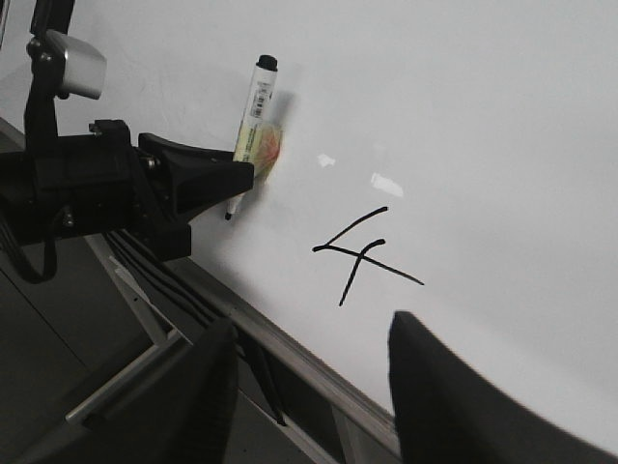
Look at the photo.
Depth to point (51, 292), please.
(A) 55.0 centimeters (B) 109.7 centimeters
B
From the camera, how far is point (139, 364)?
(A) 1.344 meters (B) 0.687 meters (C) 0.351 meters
A
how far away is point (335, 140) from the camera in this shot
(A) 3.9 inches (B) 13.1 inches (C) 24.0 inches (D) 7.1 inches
B
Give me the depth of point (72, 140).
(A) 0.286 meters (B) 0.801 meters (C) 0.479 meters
A
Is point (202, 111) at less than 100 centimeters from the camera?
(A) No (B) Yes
B
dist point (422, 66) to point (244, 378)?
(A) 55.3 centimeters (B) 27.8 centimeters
A
